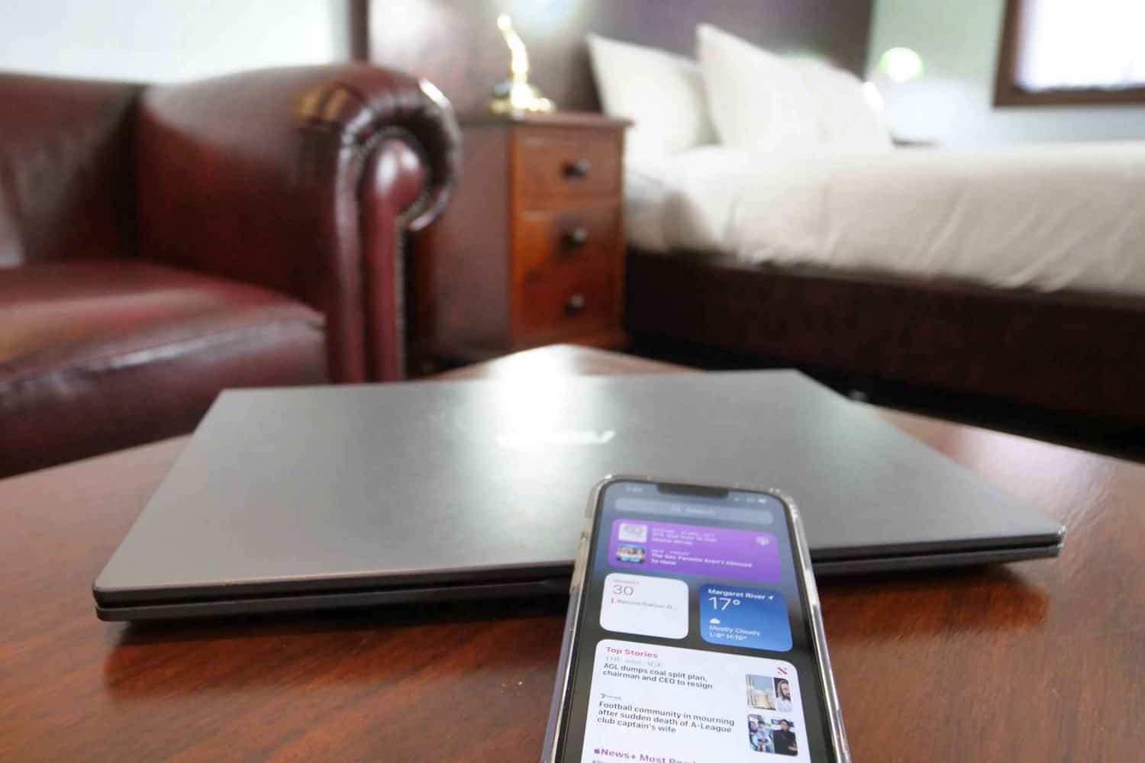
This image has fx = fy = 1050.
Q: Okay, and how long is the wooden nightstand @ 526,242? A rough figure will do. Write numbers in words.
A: Two feet
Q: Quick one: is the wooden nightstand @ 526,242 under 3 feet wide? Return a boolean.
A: True
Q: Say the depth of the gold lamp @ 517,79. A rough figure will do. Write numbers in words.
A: Eight feet
